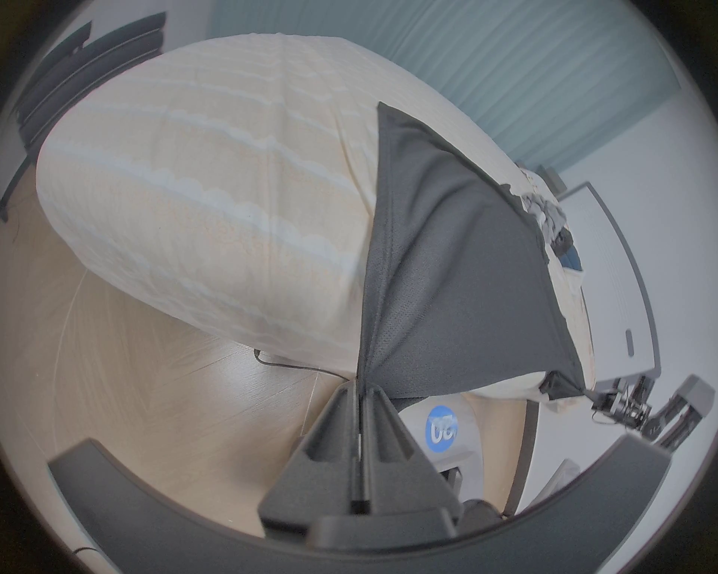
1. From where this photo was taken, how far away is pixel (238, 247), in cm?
12 centimeters
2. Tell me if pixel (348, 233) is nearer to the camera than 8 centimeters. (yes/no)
no
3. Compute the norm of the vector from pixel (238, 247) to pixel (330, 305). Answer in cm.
8 centimeters
